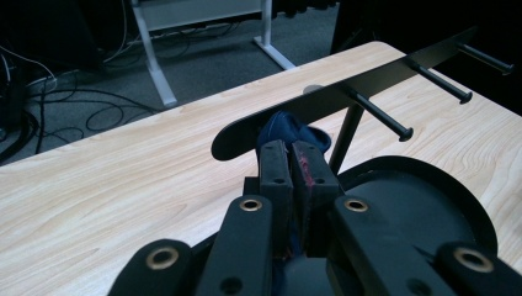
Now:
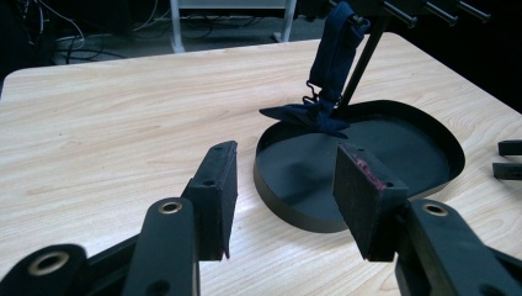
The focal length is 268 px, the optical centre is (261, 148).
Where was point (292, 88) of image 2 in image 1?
hidden
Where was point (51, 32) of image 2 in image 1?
[19, 79]
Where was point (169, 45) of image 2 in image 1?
[146, 70]
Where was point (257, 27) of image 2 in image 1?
[236, 34]
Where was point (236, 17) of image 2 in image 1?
[213, 27]
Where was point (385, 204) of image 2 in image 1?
on the gripper
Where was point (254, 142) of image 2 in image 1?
hidden
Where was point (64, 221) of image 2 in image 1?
out of view
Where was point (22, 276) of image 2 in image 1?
on the gripper
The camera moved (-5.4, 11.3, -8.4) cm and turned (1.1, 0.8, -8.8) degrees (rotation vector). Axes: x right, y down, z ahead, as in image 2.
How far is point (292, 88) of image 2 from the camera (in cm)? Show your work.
In image 1: hidden, so can't triangulate
Depth by eye ~ 45.9 cm
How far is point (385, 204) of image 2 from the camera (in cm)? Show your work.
In image 1: it moves with the camera, so can't triangulate
Depth by eye ~ 7.2 cm
